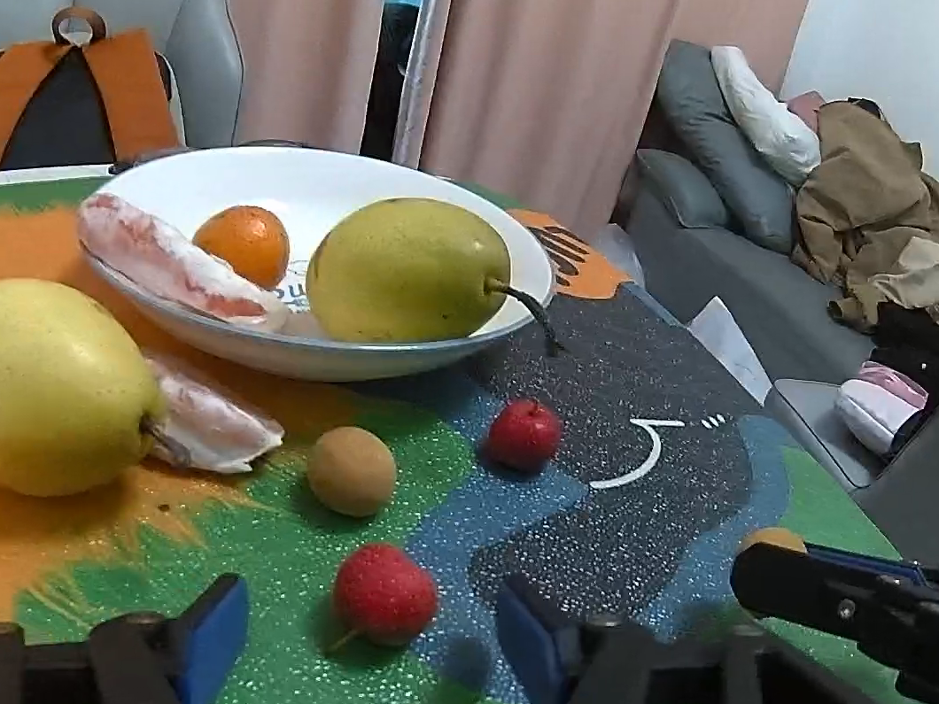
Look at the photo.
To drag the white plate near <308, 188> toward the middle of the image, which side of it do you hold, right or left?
Right
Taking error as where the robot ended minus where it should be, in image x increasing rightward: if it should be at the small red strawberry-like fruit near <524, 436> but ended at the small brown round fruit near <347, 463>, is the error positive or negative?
Negative
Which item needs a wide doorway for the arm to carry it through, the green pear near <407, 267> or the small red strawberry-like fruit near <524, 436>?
The green pear
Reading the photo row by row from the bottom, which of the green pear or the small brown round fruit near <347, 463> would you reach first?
The small brown round fruit
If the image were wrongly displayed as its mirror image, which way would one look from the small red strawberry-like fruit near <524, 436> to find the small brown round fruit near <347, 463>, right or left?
Right
